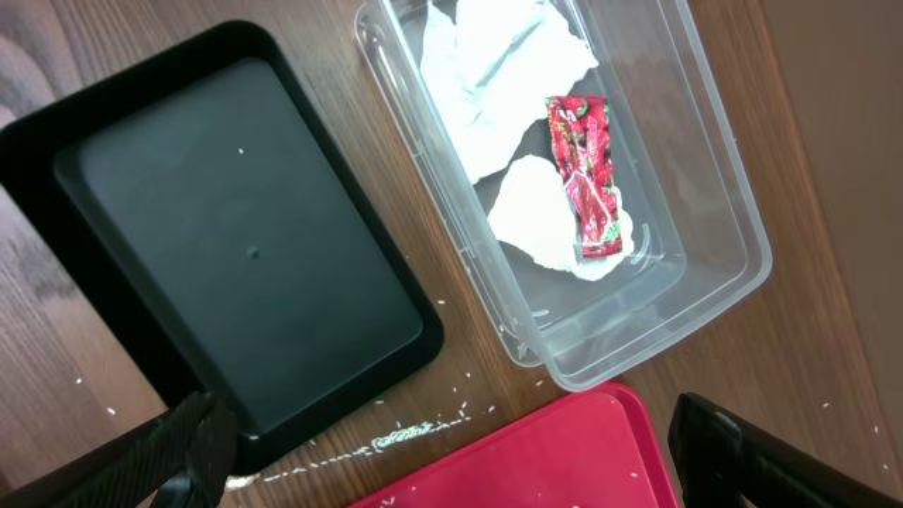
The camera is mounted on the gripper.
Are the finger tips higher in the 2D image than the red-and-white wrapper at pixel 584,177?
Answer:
No
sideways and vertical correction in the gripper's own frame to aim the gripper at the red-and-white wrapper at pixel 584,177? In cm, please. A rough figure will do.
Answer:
11 cm right and 4 cm down
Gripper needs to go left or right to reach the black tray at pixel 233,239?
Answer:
Left
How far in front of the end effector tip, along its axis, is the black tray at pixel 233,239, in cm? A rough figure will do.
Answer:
Approx. 24 cm
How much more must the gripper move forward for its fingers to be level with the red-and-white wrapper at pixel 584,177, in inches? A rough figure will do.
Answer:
Approx. 12 in
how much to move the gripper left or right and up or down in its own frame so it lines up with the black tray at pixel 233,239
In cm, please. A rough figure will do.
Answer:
16 cm left and 7 cm down
